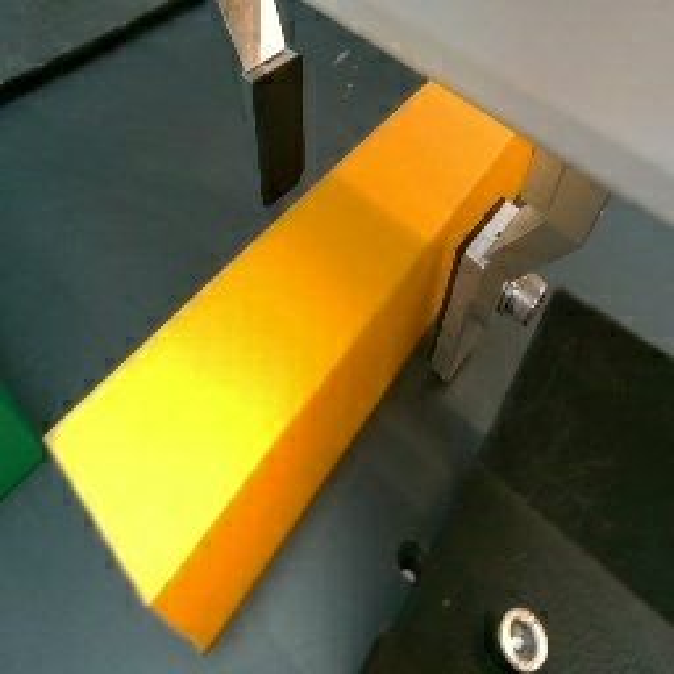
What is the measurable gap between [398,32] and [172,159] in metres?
0.15

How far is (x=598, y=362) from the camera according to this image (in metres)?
0.10

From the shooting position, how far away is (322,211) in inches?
4.54

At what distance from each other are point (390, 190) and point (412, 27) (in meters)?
0.05

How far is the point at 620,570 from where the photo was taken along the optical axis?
0.314 ft

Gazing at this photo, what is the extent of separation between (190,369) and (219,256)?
7.9cm

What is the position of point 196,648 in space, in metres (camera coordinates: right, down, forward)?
(-0.031, 0.055, 0.097)

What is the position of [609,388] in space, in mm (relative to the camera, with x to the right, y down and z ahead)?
(65, 8, 95)

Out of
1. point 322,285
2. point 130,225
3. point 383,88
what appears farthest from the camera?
point 383,88

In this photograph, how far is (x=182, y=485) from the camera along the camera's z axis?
77 mm

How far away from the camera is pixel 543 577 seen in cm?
9.7

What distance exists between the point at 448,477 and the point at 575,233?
0.190ft

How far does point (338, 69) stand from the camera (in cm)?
23.7

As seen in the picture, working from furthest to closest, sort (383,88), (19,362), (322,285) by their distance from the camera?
1. (383,88)
2. (19,362)
3. (322,285)

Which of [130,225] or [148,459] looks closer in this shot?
[148,459]

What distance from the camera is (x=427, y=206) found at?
0.382 feet

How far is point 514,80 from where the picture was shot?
6.1cm

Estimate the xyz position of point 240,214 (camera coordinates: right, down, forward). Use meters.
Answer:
(-0.037, -0.040, 0.174)

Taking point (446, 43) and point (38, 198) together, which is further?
point (38, 198)

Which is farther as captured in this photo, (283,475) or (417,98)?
(417,98)

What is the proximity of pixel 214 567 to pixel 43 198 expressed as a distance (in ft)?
0.54

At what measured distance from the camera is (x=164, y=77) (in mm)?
235
